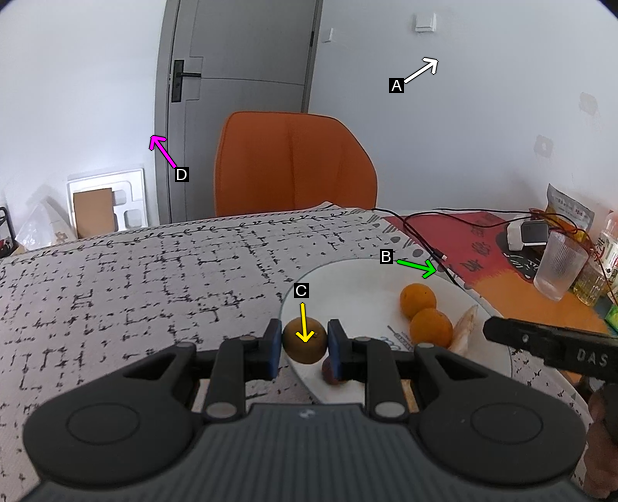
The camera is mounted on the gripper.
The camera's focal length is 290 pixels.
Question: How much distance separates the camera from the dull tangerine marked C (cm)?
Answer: 12.4

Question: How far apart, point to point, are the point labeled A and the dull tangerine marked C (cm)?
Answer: 109.0

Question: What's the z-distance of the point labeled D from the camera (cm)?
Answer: 127.6

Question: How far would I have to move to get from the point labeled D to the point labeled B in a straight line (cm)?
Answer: 149.6

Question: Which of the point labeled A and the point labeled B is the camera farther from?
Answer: point labeled A

